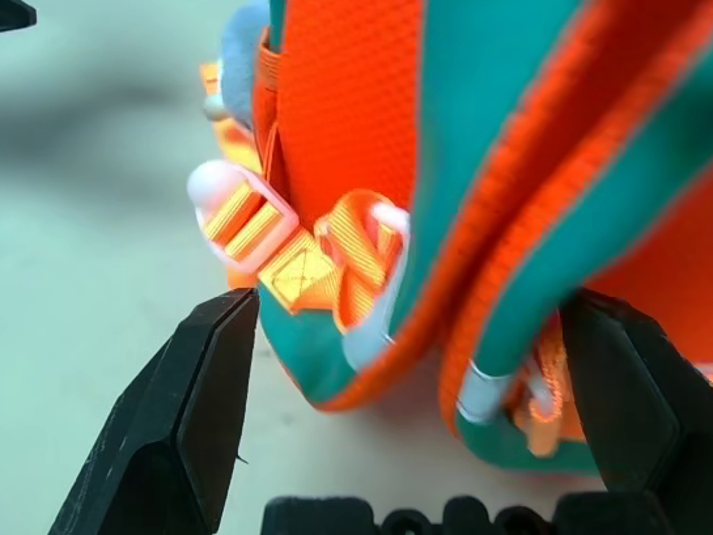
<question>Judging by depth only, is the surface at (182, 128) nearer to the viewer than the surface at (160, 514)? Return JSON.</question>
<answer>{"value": false}</answer>
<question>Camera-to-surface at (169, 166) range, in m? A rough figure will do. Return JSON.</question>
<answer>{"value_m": 0.30}</answer>
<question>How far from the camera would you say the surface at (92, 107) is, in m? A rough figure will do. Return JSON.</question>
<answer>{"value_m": 0.33}</answer>
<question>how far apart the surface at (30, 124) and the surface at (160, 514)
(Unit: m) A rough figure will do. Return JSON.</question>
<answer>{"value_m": 0.33}</answer>
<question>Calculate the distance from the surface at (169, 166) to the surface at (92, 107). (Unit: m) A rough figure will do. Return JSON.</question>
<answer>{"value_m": 0.08}</answer>
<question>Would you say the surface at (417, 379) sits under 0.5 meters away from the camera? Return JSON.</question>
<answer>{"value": true}</answer>
